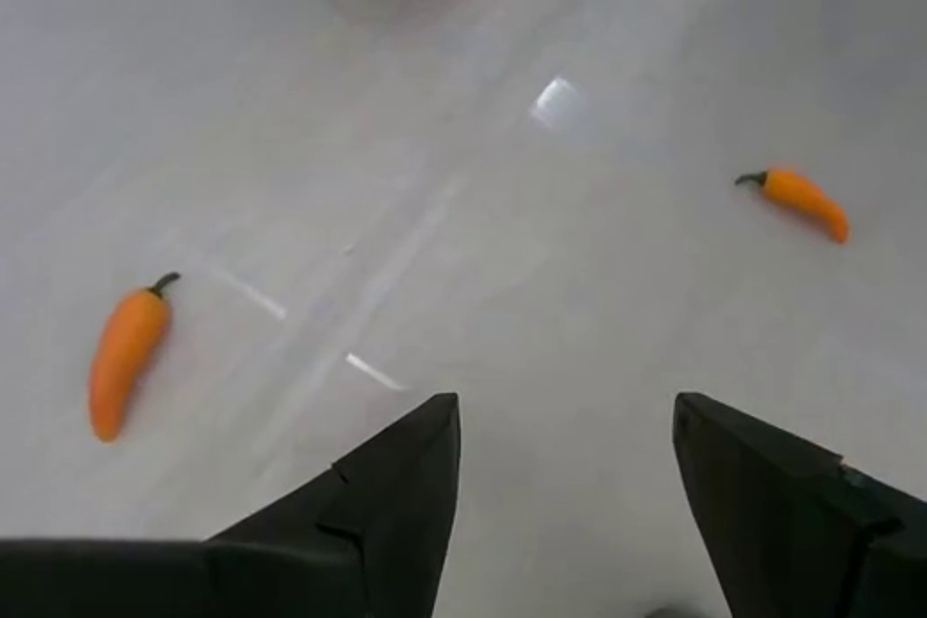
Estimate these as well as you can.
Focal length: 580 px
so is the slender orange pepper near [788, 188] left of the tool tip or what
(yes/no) no
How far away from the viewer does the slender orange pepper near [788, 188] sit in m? 0.275
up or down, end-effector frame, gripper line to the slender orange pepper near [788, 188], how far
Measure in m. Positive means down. -0.024
